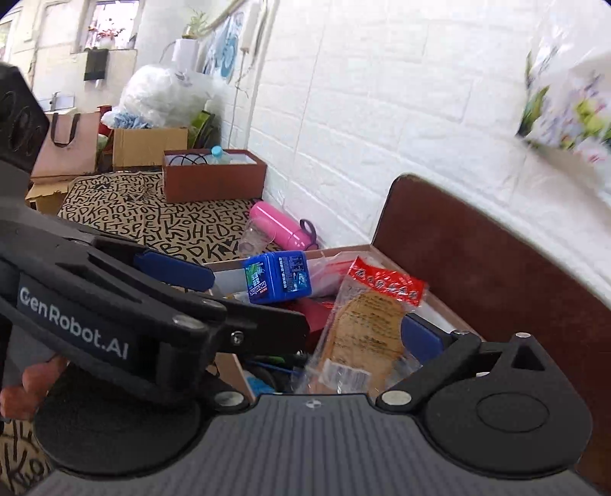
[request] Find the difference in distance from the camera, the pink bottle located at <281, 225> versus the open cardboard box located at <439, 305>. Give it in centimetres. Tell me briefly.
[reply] 26.8 cm behind.
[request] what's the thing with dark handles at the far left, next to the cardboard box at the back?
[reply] it's a pinkish-brown bag.
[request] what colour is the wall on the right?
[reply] white
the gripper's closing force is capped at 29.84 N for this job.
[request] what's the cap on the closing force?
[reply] 29.84 N
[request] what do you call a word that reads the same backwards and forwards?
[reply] a palindrome
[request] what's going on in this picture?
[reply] a black gripper is in front of a box of assorted items, with a patterned cloth, more boxes and a white brick wall behind it.
